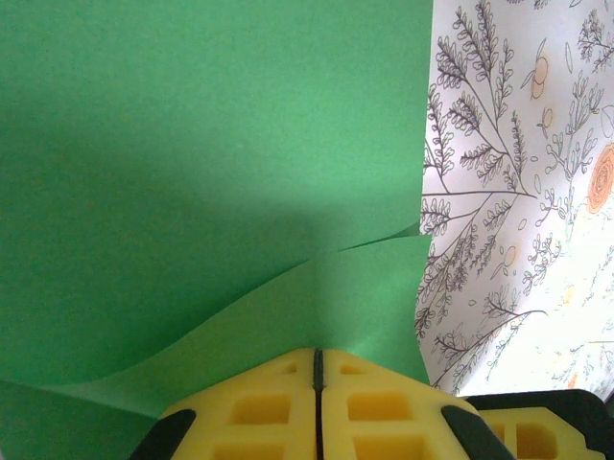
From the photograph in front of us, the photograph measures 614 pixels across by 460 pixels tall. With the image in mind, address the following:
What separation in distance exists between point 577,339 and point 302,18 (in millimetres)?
282

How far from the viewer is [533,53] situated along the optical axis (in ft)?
0.40

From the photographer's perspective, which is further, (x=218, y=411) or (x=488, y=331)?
(x=488, y=331)

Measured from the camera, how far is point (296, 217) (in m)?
0.08

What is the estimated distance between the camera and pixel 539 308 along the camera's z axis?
18.8cm

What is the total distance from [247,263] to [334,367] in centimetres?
2.9

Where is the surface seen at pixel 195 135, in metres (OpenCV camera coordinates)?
(-0.019, -0.016, 0.062)

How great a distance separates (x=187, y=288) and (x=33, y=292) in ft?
0.08

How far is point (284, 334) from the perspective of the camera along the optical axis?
85 millimetres

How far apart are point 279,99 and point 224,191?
20mm

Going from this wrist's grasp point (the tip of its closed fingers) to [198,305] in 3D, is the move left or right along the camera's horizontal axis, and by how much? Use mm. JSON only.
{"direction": "left", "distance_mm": 23}

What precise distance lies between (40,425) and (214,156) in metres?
0.05

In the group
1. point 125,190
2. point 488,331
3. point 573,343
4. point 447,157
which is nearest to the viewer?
point 125,190

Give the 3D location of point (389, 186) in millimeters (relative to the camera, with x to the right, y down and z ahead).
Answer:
(20, -11, 95)

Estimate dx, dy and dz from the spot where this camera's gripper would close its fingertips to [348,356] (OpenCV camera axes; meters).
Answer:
(0.007, -0.006, -0.010)

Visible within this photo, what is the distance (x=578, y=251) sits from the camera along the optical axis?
203mm

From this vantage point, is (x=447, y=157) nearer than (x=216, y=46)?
No

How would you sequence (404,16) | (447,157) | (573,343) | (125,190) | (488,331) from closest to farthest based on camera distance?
(125,190)
(404,16)
(447,157)
(488,331)
(573,343)

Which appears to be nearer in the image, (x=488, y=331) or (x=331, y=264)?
(x=331, y=264)

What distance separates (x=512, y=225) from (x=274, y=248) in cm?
11.0

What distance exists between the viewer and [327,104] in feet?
0.25

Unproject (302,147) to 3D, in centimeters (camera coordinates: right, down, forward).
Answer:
(-0.2, -1.7, 7.6)

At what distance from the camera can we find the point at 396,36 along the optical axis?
0.08 metres

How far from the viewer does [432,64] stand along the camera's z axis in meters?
0.09

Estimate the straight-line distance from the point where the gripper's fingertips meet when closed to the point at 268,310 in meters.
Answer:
0.03

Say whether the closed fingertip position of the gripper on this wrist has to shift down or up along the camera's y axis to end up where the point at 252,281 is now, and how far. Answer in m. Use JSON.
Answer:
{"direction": "up", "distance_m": 0.024}

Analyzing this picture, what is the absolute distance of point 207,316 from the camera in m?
0.07
